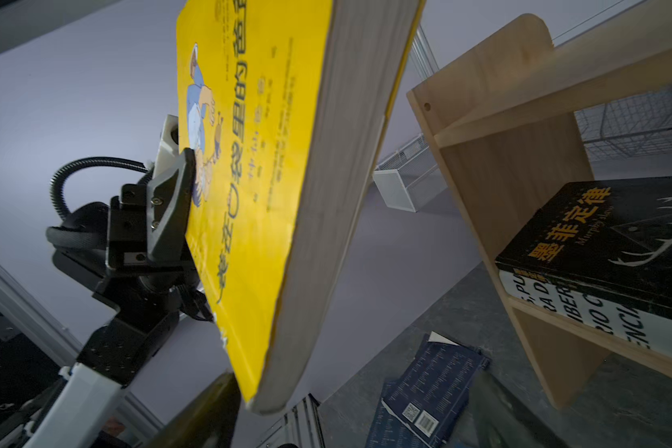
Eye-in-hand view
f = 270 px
Q1. How far forward is the white book at column 590, row 309, measured from the fingertips along where the gripper points (metres)? Answer in a sentence.
A1. I'd say 0.133 meters.

Q2. Looking at the image, how far left or right of the fingertips is the white book at column 590, row 309 (metres)? Tell me briefly.
A2. Something like 0.225 meters to the right.

